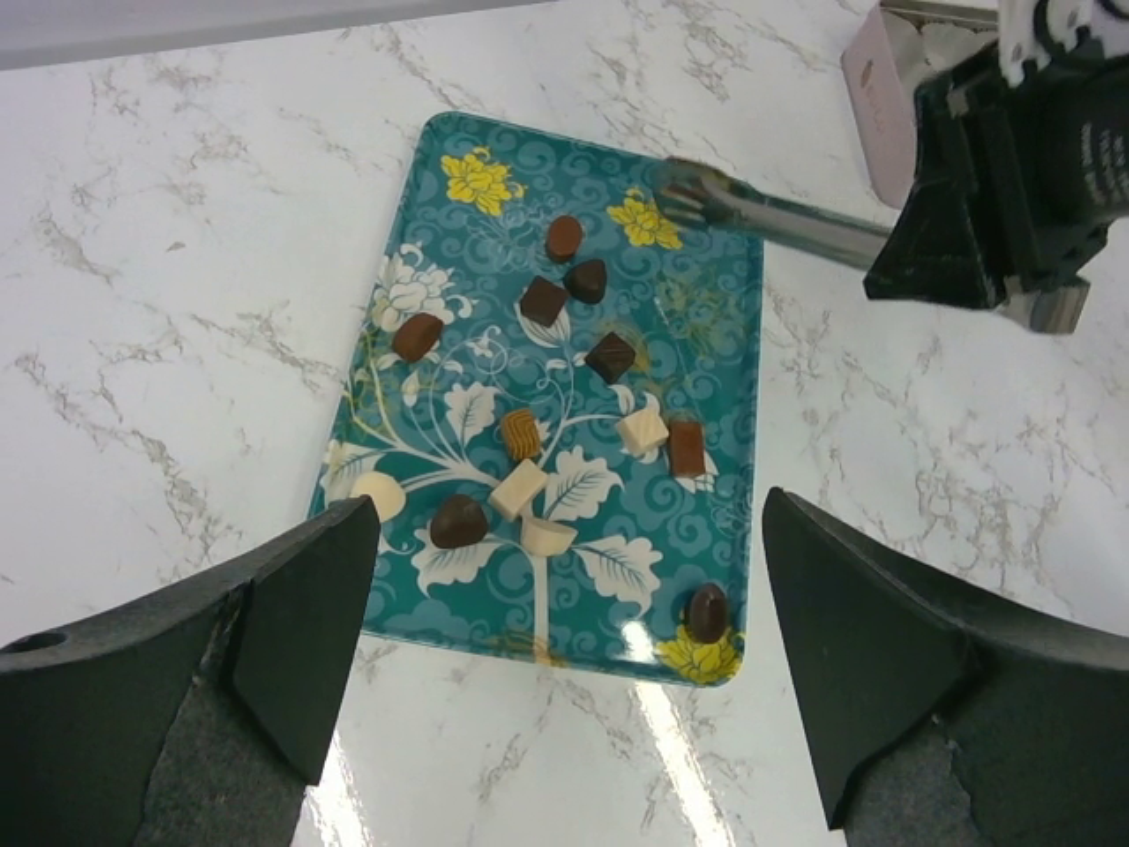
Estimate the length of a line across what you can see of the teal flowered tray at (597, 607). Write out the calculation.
Real span ~ 26.8 cm
Edge pixels: (352, 362), (753, 435)
Span in the image = sqrt((753 - 352)**2 + (435 - 362)**2) = 408 px
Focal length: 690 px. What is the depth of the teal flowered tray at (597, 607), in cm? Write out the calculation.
Depth = focal length * real span / span in the image = 690 * 26.8 / 408 = 45.3 cm
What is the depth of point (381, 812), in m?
0.363
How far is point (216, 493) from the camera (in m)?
0.405
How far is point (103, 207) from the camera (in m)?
0.456
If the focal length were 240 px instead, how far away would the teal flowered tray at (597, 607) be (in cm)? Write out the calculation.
Depth = focal length * real span / span in the image = 240 * 26.8 / 408 = 15.8 cm
